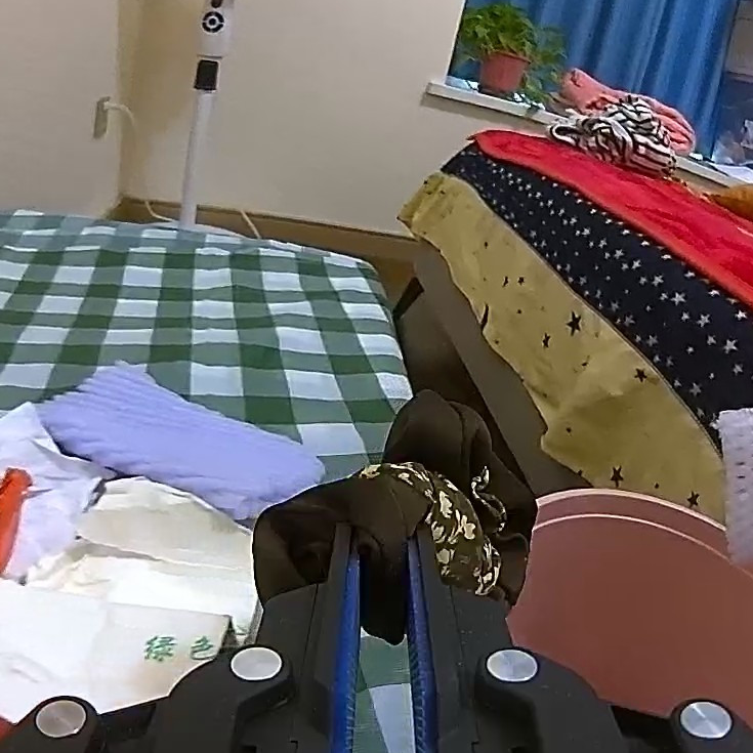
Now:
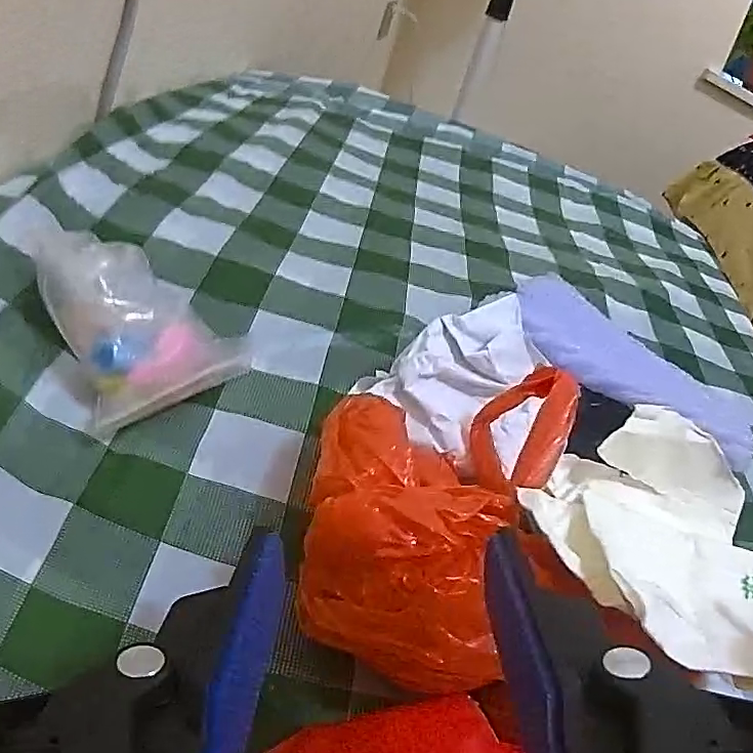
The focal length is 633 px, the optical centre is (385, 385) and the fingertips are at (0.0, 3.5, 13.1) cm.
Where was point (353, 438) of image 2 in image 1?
out of view
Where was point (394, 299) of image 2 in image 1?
out of view
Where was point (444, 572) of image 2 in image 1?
out of view
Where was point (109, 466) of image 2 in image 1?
out of view
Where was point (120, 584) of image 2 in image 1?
out of view
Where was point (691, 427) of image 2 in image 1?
[166, 491]
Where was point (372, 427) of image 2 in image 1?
out of view
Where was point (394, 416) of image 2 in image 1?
out of view
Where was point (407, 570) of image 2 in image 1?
out of view
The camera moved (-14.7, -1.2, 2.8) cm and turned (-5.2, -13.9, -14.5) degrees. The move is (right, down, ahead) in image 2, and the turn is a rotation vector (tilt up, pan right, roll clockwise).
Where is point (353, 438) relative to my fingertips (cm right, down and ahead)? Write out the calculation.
Match in image 1: out of view, so can't triangulate
Depth ≈ 18.4 cm
Right of the camera = (x - centre x) × depth / focal length = (353 - 385) × 18.4 / 633 = -0.9 cm
Down from the camera = (y - centre y) × depth / focal length = (438 - 385) × 18.4 / 633 = 1.5 cm
From the fingertips = (right, down, depth) - fingertips = (-0.9, 1.5, 18.4) - (0.0, 3.5, 13.1) = (-0.9, -2.0, 5.3) cm
Would the fingertips close on that exact spot? no
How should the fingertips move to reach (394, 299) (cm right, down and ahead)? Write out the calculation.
Match in image 1: out of view, so can't triangulate
Depth ≈ 29.5 cm
Right of the camera = (x - centre x) × depth / focal length = (394 - 385) × 29.5 / 633 = 0.4 cm
Down from the camera = (y - centre y) × depth / focal length = (299 - 385) × 29.5 / 633 = -4.0 cm
From the fingertips = (right, down, depth) - fingertips = (0.4, -4.0, 29.5) - (0.0, 3.5, 13.1) = (0.4, -7.5, 16.4) cm
Would the fingertips close on that exact spot? no
